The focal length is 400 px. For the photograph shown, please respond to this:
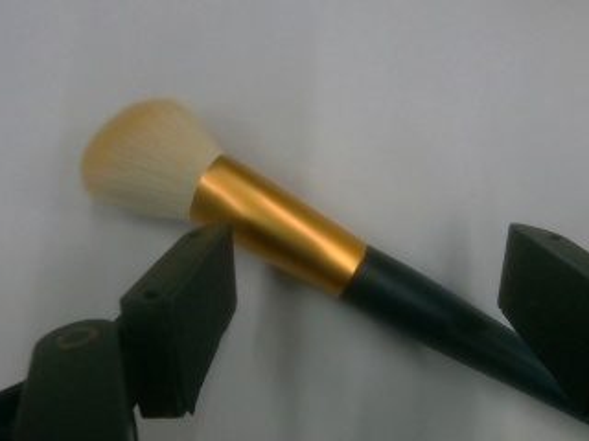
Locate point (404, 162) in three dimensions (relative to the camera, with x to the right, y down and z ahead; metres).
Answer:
(0.035, -0.019, 0.126)

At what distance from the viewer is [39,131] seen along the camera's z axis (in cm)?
13.3

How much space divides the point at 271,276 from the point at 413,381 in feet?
0.173

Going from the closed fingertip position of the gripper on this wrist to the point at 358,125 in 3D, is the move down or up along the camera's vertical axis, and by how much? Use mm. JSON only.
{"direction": "up", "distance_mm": 37}

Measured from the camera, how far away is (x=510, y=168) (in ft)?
0.408

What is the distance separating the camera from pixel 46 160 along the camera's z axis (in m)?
0.131

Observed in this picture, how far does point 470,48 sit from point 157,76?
0.344 feet

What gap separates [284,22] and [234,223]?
0.241ft

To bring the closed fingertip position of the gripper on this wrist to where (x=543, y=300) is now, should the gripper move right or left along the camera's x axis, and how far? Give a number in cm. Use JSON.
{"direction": "right", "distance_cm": 3.0}

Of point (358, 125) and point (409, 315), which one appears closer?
point (409, 315)

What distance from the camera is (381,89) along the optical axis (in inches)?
5.13

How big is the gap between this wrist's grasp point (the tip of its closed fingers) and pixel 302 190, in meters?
0.027

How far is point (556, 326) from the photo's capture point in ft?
0.233

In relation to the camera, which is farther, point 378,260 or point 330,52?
point 330,52

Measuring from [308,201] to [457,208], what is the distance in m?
0.047

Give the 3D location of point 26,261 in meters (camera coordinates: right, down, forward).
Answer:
(-0.080, 0.012, 0.127)

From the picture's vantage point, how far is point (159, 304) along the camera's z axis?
0.062 metres

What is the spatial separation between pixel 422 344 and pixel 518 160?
67 millimetres

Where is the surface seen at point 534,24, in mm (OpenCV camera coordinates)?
(84, -68, 131)

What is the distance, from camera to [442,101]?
0.129 metres

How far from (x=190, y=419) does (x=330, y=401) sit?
0.133ft

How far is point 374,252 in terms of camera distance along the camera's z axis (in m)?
0.108

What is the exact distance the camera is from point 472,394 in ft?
0.377

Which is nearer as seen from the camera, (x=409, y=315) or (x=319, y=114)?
(x=409, y=315)

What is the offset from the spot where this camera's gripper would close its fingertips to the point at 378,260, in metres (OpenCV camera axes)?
(0.004, 0.004, -0.005)
